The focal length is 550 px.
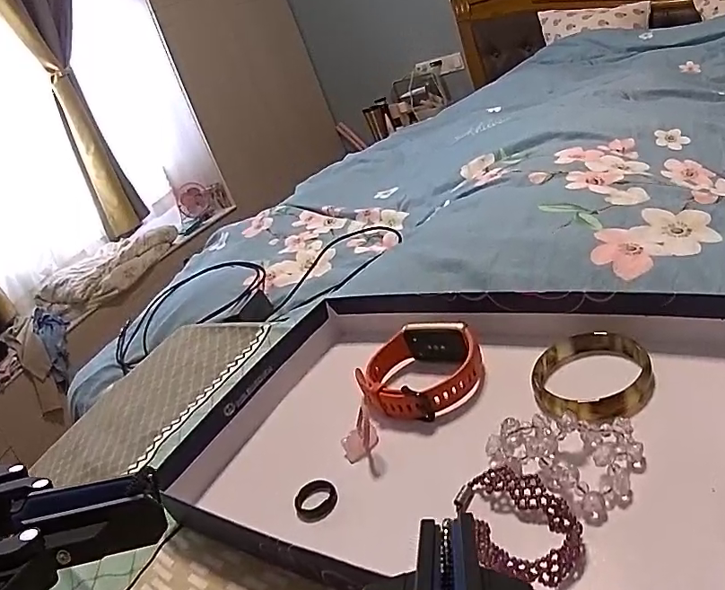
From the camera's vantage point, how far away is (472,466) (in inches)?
9.48

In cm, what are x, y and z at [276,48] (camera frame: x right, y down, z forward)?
(-48.4, -132.9, 272.6)

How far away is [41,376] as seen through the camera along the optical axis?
6.096ft

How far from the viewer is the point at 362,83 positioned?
2.811 m

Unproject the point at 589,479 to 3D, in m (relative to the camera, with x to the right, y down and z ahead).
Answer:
(0.094, 0.075, 0.206)

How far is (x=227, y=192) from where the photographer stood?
2.558m

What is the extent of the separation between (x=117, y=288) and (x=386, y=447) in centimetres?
211.0

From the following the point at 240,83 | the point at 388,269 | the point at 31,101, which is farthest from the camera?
the point at 240,83

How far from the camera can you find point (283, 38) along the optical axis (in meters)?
2.754

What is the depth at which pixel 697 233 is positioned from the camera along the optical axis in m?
0.480

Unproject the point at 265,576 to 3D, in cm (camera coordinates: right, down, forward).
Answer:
(-4.9, 12.8, 23.0)

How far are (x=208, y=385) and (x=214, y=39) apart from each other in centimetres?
250.6

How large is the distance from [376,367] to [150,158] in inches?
104.78

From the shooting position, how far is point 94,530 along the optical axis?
0.156 m

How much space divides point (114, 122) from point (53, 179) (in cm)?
39.8

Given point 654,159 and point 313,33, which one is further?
point 313,33

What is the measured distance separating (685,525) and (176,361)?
444 mm

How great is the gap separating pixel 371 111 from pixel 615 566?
8.319 feet

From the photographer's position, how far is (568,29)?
182.1 cm

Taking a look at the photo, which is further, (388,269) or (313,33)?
(313,33)

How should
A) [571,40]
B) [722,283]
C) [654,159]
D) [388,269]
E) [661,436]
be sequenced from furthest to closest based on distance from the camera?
[571,40]
[654,159]
[388,269]
[722,283]
[661,436]

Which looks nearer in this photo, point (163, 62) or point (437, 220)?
point (437, 220)

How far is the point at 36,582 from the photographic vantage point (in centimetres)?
13.4
